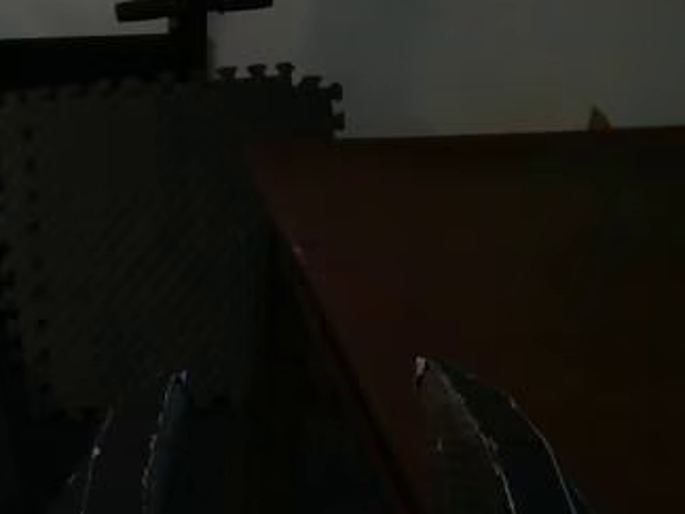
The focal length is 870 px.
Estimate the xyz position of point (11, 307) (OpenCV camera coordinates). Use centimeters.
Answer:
(-48.4, 7.4, 120.6)

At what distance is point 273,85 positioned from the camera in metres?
1.30

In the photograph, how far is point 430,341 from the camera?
44.6cm

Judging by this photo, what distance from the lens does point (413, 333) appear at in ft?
1.48

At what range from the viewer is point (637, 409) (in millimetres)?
416

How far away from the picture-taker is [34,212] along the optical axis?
120.2 centimetres

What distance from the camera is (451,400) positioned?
102 millimetres

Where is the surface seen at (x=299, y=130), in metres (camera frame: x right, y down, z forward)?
(-0.067, -0.191, 1.306)

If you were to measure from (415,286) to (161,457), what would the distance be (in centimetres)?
40.6

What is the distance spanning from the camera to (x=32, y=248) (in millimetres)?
1199

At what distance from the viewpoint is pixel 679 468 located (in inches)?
15.13

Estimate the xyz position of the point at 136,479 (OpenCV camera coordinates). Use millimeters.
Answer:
(-20, 21, 80)

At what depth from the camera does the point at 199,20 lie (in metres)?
1.26
